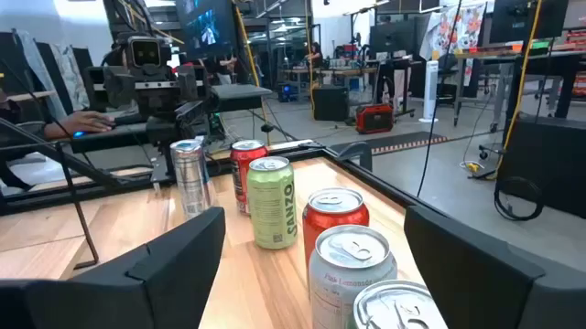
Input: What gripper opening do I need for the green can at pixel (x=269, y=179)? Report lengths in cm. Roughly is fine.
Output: 6
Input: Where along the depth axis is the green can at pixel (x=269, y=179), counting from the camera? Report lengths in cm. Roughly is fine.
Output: 38
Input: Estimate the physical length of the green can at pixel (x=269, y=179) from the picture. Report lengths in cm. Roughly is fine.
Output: 13
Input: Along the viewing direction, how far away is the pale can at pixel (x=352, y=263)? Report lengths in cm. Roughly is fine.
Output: 20
